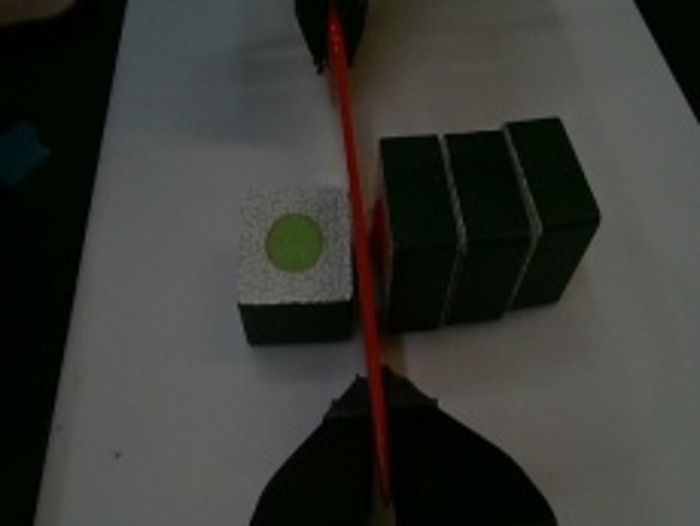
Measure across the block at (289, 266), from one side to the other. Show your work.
Physical size ~ 3.4 cm
Edges: (241, 266), (351, 266)
Apparent size = 351 - 241 = 110 px
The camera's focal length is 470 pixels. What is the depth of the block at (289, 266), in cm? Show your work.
Distance = focal length * physical size / apparent size = 470 * 3.4 / 110 = 14.5 cm
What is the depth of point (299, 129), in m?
0.196
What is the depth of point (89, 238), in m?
0.174
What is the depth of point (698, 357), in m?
0.162
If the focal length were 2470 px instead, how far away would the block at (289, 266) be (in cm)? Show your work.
Distance = focal length * physical size / apparent size = 2470 * 3.4 / 110 = 76.3 cm
